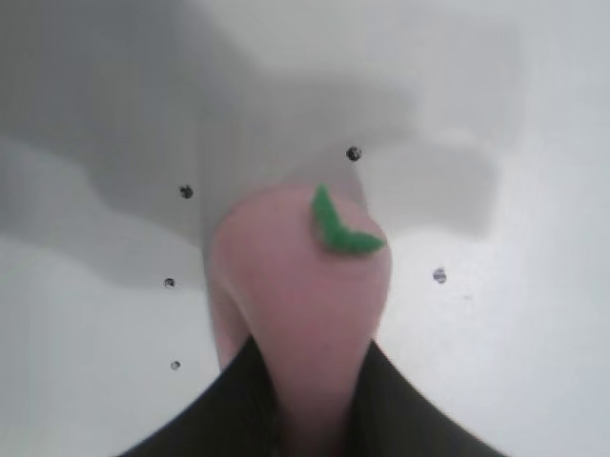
Q: What distance separates the spot at (247, 360) from the camera?
Options: 173 mm | 48 mm | 91 mm
A: 91 mm
